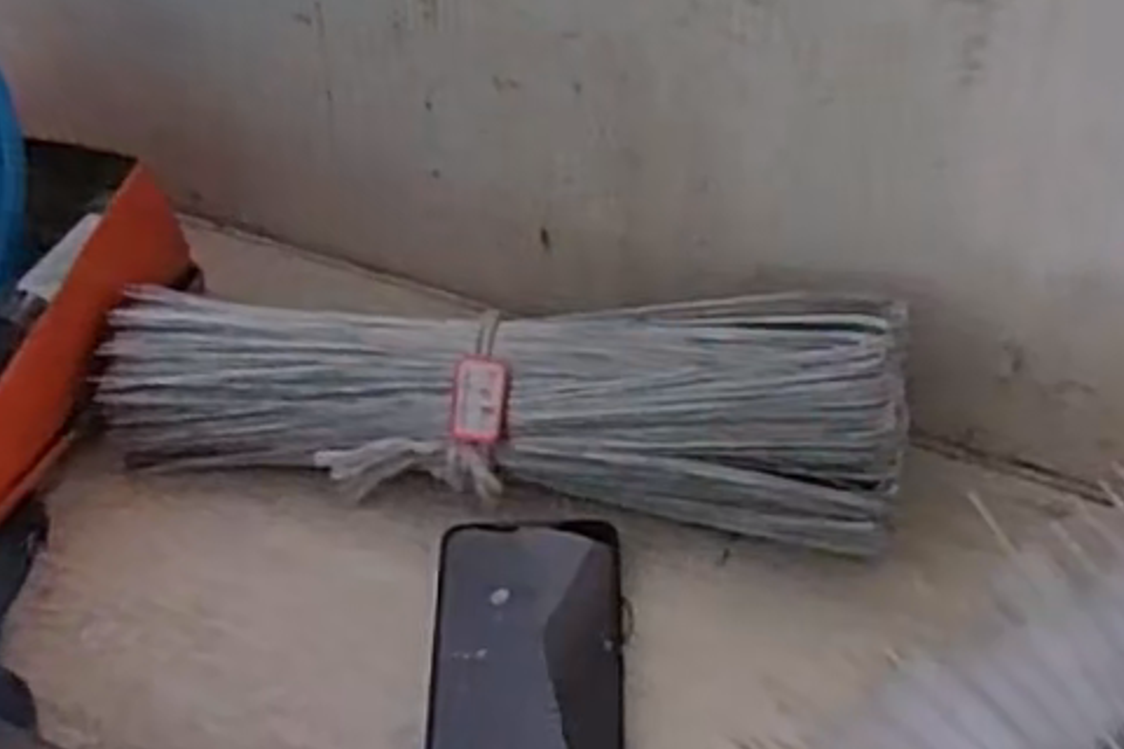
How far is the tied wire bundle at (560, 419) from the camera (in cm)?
60.9
